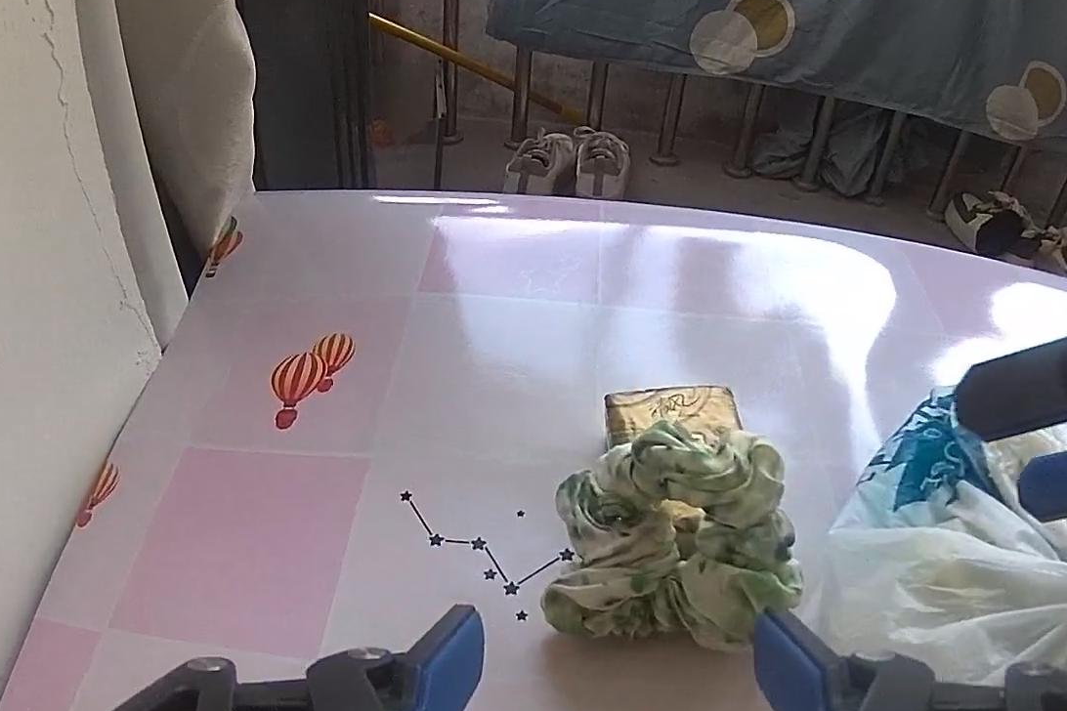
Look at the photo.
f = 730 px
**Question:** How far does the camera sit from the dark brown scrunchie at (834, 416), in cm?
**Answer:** dark brown scrunchie not found

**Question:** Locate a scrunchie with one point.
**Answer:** (676, 542)

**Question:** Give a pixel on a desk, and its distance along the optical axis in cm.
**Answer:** (517, 293), 37.5 centimeters

